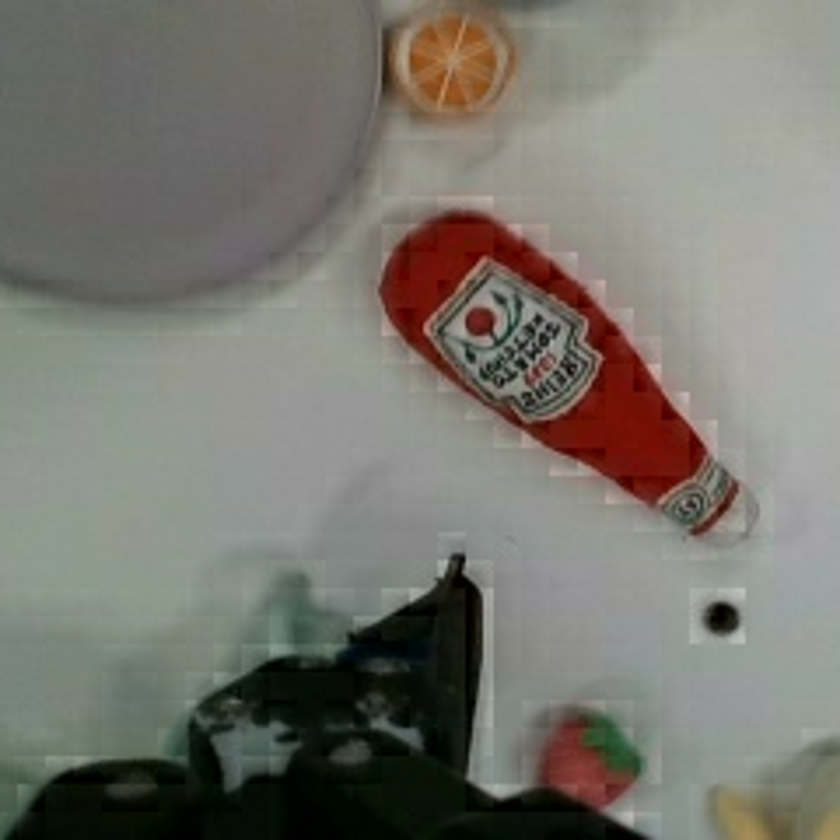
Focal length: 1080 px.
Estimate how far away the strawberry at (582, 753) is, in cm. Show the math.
Real size ≈ 4.3 cm
Endpoints: (549, 738), (635, 778)
Size in the image = √((635 − 549)² + (778 − 738)²) = 95 px
Distance from the camera = focal length × real size / size in the image = 1080 × 4.3 / 95 = 48.9 cm
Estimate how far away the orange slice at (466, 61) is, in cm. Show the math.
Real size ≈ 4.8 cm
Endpoints: (393, 61), (512, 61)
Size in the image = 512 − 393 = 119 px
Distance from the camera = focal length × real size / size in the image = 1080 × 4.8 / 119 = 43.6 cm
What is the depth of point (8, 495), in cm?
47.3
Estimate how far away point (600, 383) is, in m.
0.46
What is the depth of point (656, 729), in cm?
50.9
